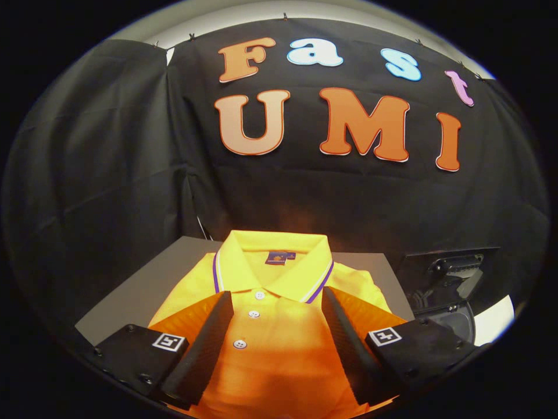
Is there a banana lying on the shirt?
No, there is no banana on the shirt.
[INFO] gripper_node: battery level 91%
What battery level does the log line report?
91%
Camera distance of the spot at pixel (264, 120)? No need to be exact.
66 centimeters.
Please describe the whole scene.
A yellow and orange polo shirt lies on a grey table, with a gripper's two dark-mounted fingers reaching in from the lower edge. Behind it hangs a black cloth backdrop with colourful letters spelling "Fast UMI". The view is rounded, with black corners, as if through a fisheye lens.
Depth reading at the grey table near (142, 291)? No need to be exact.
20 centimeters.
